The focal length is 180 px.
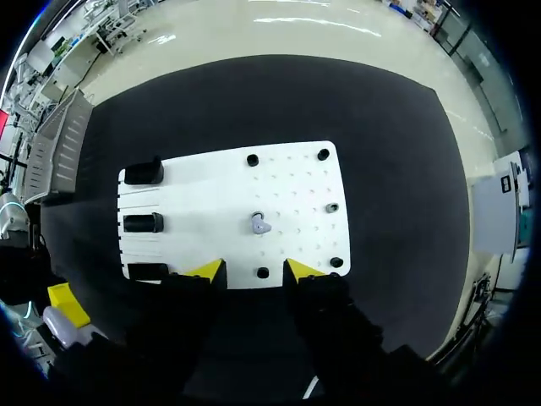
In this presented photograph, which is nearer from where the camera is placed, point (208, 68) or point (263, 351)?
point (263, 351)

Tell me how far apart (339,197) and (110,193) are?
0.321 metres

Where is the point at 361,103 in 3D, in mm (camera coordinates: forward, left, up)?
(212, -153, 143)

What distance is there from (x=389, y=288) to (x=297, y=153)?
21.9cm

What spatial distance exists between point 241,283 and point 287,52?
0.354m

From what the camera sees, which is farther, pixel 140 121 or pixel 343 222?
pixel 140 121

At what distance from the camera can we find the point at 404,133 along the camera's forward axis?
20.3 centimetres

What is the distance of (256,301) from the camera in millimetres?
177

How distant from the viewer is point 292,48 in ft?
0.741

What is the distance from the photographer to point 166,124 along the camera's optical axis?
21.7 centimetres

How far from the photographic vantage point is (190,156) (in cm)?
20.2

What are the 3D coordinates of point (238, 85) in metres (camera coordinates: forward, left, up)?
(0.223, 0.031, 0.162)

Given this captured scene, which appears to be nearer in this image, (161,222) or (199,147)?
(161,222)

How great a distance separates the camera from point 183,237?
0.187 m

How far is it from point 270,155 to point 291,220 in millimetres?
75

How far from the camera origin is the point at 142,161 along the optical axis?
20.9cm

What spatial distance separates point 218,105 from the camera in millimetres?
218

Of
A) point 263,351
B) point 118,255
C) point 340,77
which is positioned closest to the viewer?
point 263,351

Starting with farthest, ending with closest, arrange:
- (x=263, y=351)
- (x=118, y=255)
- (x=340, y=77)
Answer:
(x=340, y=77), (x=118, y=255), (x=263, y=351)

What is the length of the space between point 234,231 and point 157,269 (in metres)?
0.102

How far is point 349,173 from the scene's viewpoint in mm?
196

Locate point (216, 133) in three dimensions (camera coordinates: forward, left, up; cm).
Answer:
(21.0, 5.4, 8.1)

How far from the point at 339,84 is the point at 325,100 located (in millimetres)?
52
